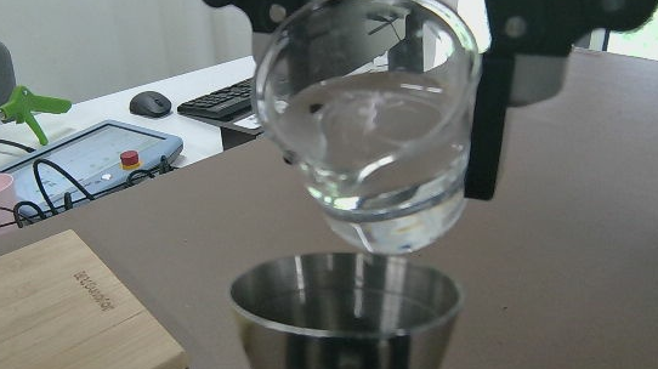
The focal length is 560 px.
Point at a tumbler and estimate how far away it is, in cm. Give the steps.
Location: (373, 120)
Opposite edges: (255, 104), (470, 130)
Span in the image = √((470 - 255)² + (130 - 104)²) = 217 px
Real span ≈ 5.7 cm
Distance = focal length × real span / span in the image = 560 × 5.7 / 217 = 14.7 cm
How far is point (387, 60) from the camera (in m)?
0.144
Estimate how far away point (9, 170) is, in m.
0.961
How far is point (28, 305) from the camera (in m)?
0.477
